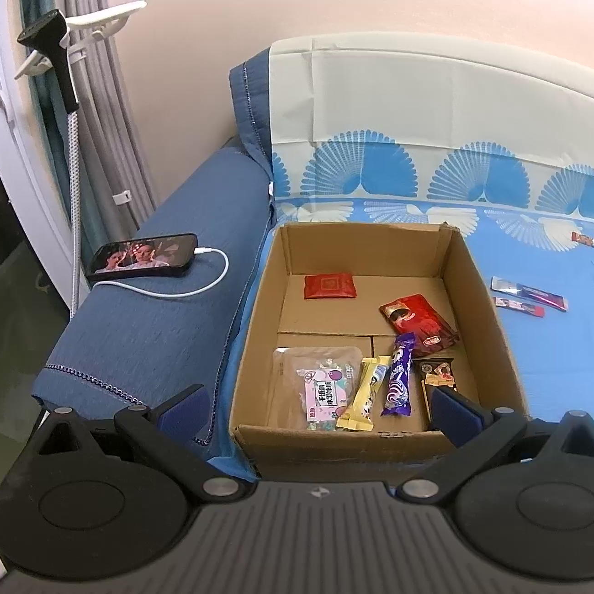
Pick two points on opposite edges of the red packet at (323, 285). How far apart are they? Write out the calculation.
Real size ≈ 8.2 cm
Endpoints: (304, 286), (354, 285)
Apparent size = √((354 − 304)² + (286 − 285)²) = 50 px
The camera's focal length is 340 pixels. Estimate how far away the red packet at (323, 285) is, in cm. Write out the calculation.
Depth = focal length × real size / apparent size = 340 × 8.2 / 50 = 55.8 cm
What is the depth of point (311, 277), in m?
0.574
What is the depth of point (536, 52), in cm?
51.6
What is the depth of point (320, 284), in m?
0.557
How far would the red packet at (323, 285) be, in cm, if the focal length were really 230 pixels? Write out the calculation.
Depth = focal length × real size / apparent size = 230 × 8.2 / 50 = 37.7 cm
